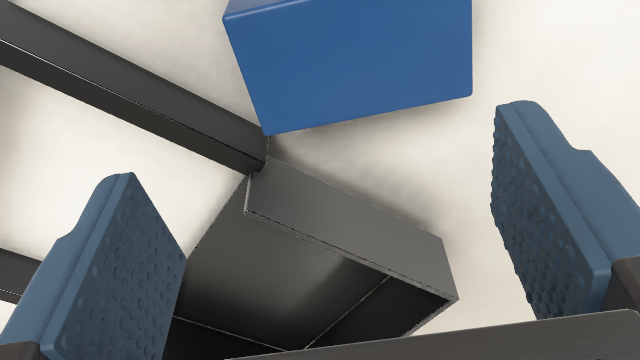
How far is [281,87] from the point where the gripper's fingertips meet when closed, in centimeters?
7.0

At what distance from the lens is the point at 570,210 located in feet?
0.277

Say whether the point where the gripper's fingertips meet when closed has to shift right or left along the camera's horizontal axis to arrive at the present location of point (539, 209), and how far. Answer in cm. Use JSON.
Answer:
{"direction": "right", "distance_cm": 4.4}

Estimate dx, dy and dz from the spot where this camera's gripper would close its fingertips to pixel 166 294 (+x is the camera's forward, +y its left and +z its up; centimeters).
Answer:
(-0.1, 4.3, -2.9)

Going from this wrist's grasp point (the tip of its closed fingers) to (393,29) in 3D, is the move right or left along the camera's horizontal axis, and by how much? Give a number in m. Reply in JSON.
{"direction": "right", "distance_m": 0.027}

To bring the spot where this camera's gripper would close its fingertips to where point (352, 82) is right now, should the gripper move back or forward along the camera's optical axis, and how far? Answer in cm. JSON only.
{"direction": "forward", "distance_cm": 5.4}

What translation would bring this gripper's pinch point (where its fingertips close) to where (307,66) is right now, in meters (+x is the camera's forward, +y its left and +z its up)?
(0.049, 0.005, 0.048)

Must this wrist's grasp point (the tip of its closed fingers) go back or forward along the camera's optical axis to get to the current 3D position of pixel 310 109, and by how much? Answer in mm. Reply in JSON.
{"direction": "forward", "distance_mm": 61}

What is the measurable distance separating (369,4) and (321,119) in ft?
0.168

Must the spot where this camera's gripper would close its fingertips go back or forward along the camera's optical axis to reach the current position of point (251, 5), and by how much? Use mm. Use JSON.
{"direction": "forward", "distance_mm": 38}

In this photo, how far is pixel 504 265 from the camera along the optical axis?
31.7 cm

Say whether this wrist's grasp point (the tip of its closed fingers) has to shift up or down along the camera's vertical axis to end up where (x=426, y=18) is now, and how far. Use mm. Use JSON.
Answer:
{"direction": "up", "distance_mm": 62}

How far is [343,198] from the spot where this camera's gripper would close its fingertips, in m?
0.120

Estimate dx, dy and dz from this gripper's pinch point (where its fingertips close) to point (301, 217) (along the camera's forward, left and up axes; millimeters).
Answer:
(88, 9, -14)

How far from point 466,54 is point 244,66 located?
0.282 ft

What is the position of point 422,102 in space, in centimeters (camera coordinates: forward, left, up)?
(19.2, -4.2, 3.2)

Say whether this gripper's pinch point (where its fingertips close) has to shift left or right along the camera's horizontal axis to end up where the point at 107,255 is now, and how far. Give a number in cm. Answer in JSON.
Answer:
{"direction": "left", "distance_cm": 4.9}

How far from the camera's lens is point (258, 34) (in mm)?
171

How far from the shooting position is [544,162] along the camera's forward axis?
9.5cm

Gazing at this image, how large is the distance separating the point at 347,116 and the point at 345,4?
0.154 feet
